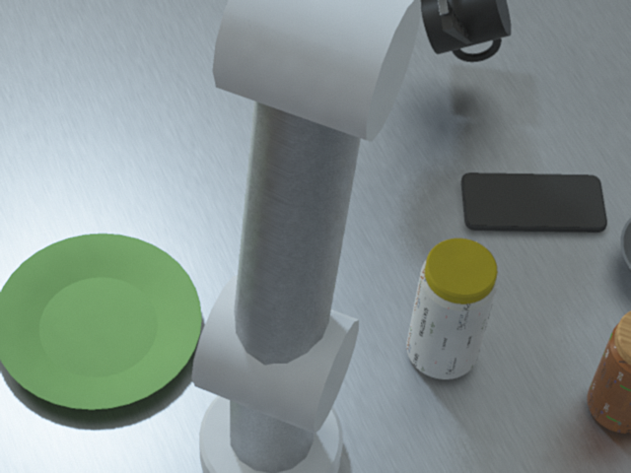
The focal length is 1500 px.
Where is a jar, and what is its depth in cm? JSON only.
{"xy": [452, 307], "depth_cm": 134.8}
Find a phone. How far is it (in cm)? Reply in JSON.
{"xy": [533, 202], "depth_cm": 157.5}
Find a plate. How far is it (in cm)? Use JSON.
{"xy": [98, 320], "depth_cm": 146.8}
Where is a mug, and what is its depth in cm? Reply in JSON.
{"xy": [474, 22], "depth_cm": 157.5}
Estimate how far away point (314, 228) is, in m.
1.083
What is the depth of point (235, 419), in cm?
130.7
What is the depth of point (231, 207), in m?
1.561
